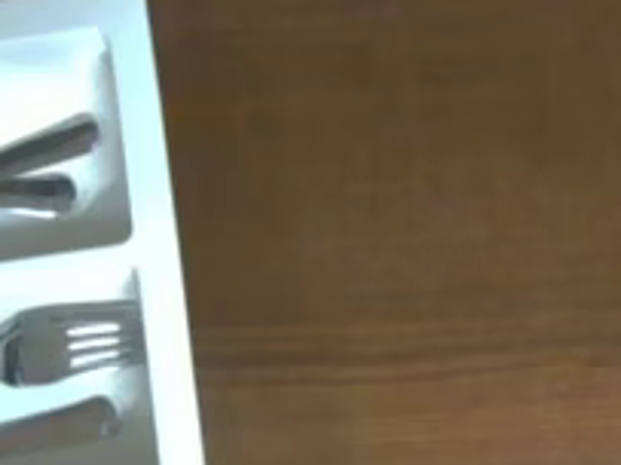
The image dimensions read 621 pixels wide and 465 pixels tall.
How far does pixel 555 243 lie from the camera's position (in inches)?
18.20

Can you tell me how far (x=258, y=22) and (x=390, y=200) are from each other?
0.110 metres

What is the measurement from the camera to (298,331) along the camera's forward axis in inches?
18.61

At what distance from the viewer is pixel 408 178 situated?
48.1cm

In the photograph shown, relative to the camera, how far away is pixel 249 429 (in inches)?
18.34

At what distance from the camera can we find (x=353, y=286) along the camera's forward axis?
473mm

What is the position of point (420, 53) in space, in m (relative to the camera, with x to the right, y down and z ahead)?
(0.056, -0.087, 0.495)

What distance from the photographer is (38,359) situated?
48.0cm

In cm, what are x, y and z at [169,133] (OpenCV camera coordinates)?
(-6.3, -4.6, 50.6)

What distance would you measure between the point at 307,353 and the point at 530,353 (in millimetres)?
104

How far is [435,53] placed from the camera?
0.494 metres

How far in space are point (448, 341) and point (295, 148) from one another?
0.389ft

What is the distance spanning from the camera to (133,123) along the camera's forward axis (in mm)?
457

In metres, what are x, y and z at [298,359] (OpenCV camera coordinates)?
(-0.004, 0.059, 0.470)

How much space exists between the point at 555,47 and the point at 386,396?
0.189 m

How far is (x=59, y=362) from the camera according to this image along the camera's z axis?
0.477 metres

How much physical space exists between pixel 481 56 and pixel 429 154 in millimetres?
56

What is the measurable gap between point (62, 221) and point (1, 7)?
0.097 metres
